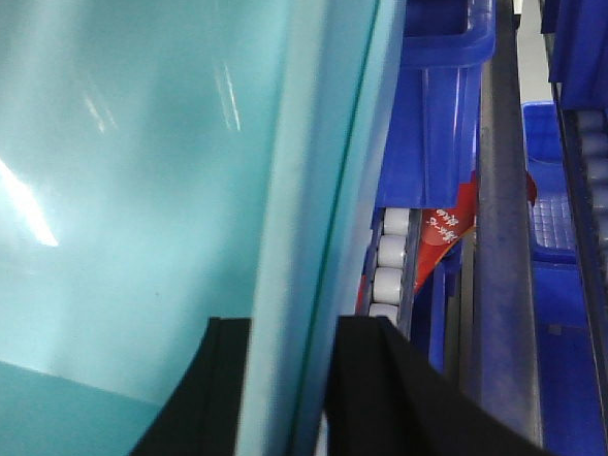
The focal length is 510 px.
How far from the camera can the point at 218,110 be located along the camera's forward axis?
7.61 inches

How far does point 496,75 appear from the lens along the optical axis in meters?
0.530

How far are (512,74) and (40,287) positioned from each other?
0.490m

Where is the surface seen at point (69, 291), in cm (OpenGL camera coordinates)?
(-9.8, -2.6, -21.5)

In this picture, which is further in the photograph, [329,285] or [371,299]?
[371,299]

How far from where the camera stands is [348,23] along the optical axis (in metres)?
0.086

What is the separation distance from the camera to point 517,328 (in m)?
0.349

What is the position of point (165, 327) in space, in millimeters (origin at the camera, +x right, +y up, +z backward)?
(-57, -41, -213)

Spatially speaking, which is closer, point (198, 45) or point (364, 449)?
point (364, 449)

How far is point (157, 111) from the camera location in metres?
0.190

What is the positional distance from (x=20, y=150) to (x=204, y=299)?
103mm

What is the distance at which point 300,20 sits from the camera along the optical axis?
0.075 metres

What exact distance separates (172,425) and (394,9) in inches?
3.50

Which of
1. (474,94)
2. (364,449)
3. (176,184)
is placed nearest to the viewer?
(364,449)

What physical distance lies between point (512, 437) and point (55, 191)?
200 millimetres

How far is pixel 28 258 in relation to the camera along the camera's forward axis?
22.2 centimetres

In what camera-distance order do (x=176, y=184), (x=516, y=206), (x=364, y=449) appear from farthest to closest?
(x=516, y=206) > (x=176, y=184) > (x=364, y=449)

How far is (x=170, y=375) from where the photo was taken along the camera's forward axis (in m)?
0.219

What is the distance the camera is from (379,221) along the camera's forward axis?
47.7cm

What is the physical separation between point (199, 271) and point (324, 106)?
0.138m

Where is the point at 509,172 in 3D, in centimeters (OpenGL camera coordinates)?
(17.4, 4.7, -44.0)

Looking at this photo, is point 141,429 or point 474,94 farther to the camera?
point 474,94

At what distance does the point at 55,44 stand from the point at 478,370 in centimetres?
31.0
